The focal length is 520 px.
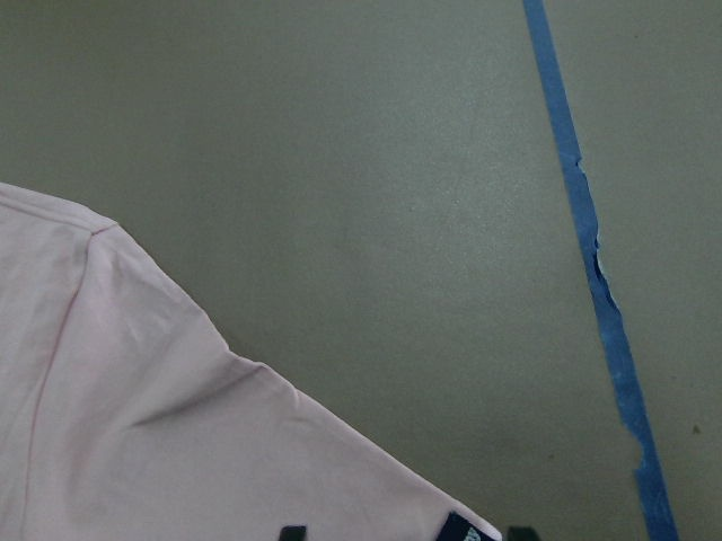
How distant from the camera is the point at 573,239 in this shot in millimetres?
228

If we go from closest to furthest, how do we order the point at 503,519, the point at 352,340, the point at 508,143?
the point at 503,519, the point at 352,340, the point at 508,143

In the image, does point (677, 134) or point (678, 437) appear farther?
point (677, 134)

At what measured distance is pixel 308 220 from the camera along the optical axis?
0.244 meters

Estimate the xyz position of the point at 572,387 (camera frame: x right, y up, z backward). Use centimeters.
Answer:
(8.3, -4.7, -20.7)

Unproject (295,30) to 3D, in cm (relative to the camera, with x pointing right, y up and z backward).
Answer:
(-3.7, 13.0, -28.5)

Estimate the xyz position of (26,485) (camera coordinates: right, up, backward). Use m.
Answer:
(-0.137, -0.089, -0.212)

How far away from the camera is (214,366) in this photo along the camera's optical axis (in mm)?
223

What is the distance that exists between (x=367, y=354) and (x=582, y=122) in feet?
0.494

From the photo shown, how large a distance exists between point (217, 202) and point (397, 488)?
0.153m

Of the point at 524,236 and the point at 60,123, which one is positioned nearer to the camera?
the point at 524,236

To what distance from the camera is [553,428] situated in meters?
0.202

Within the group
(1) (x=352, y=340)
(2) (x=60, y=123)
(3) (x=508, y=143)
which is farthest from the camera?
(2) (x=60, y=123)

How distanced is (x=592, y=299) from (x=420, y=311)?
0.236 ft

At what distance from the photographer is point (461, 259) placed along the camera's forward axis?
0.230 m

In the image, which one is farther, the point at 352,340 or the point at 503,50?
the point at 503,50

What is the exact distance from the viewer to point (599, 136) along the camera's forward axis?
0.802 ft

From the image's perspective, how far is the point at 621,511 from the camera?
0.624 feet

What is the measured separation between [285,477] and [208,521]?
0.111 ft

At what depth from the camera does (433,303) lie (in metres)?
0.224

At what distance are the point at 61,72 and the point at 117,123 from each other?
0.176 ft

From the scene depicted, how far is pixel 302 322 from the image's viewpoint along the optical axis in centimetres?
22.7

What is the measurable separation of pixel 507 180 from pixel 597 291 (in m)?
0.063
